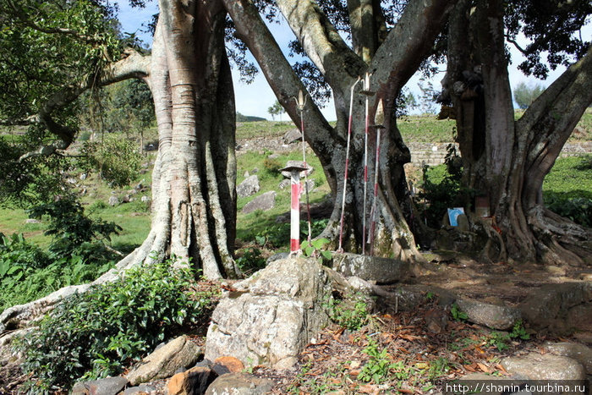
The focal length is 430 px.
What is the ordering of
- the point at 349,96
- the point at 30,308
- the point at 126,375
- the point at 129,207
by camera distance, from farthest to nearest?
1. the point at 129,207
2. the point at 349,96
3. the point at 30,308
4. the point at 126,375

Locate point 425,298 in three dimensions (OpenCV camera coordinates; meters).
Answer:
(1.25, 0.98, 4.10)

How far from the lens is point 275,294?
12.6 ft

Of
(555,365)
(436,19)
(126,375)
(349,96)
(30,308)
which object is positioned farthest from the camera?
(349,96)

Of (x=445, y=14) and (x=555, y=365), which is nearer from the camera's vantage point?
(x=555, y=365)

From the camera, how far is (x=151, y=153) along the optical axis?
27.8 metres

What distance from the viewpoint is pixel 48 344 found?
3.75 m

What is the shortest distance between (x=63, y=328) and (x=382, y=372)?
2783mm

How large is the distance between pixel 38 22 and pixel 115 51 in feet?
4.05

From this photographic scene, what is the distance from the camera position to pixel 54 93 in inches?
305

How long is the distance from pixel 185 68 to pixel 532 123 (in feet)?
19.4

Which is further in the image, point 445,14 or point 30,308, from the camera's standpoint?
point 445,14

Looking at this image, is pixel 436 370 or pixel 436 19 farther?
pixel 436 19

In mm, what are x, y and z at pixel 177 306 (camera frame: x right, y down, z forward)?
(-1185, 1088, 4242)

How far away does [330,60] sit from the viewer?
24.5 ft

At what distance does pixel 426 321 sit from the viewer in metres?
3.83

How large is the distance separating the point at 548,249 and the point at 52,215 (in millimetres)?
8152

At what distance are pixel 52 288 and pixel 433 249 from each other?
19.5 feet

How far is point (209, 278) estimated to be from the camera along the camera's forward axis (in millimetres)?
5750

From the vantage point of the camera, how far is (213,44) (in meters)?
6.79

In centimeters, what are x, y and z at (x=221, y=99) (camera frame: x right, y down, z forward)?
(-127, -167, 723)

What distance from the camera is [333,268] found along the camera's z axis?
472 centimetres

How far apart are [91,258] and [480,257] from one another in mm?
6319
